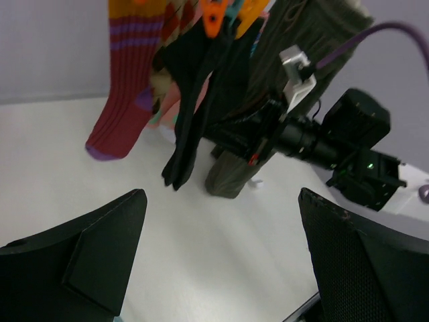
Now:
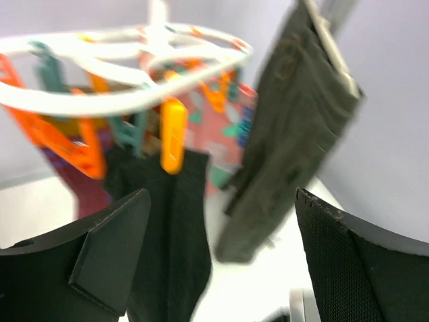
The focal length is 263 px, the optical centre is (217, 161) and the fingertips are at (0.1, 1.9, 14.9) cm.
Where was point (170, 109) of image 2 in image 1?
out of view
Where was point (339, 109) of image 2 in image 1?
[354, 31]
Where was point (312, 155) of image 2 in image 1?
[326, 72]
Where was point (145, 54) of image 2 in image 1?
out of view
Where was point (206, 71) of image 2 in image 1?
out of view
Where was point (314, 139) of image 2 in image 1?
[329, 58]
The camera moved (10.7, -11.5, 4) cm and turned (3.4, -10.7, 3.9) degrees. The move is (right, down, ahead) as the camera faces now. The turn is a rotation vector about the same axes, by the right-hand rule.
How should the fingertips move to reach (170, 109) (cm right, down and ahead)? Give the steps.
In image 1: out of view, so can't triangulate
Estimated depth ≈ 19.1 cm
Right of the camera = (x - centre x) × depth / focal length = (170 - 217) × 19.1 / 263 = -3.4 cm
Down from the camera = (y - centre y) × depth / focal length = (109 - 161) × 19.1 / 263 = -3.8 cm
From the fingertips = (right, down, depth) - fingertips = (-3.4, -3.8, 19.1) - (0.1, 1.9, 14.9) = (-3.5, -5.7, 4.2) cm
Is that point where the fingertips would close? no
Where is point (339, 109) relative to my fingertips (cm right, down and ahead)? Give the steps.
In image 1: (354, 31)
Lens distortion: small
Without the rotation = (354, 31) rotated by (-3.4, 10.7, -3.9) degrees = (408, 24)
Shift in y = 24 - 109 = -85 px
Pixels from centre = 24 - 161 = -137 px
Depth = (focal length × move down - pixels from centre × move ahead) / shift = (263 × (-11.5) - (-137) × 4) / (-85) = (-3024.5 - (-548)) / (-85) = -2476.5 / (-85) = 29.1 cm
Right of the camera = (x - centre x) × depth / focal length = (339 - 217) × 29.1 / 263 = 13.5 cm
Down from the camera = (y - centre y) × depth / focal length = (109 - 161) × 29.1 / 263 = -5.8 cm
From the fingertips = (right, down, depth) - fingertips = (13.5, -5.8, 29.1) - (0.1, 1.9, 14.9) = (13.4, -7.7, 14.2) cm
Is that point where the fingertips would close? no
